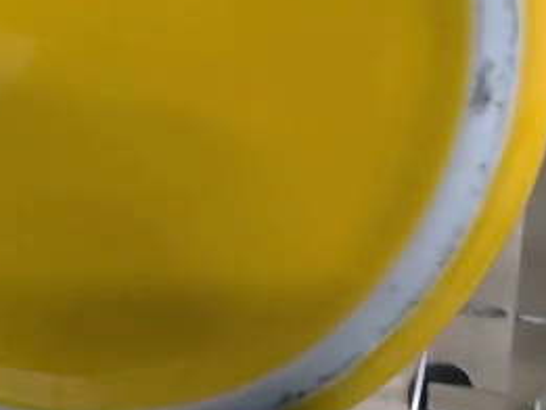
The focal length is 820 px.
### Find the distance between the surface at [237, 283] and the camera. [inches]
3.1 inches

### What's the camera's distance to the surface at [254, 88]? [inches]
3.1 inches

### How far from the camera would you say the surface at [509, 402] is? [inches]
9.5 inches

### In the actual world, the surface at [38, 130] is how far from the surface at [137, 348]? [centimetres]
2.3 centimetres

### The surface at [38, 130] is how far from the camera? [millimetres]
76 millimetres

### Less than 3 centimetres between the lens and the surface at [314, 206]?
no

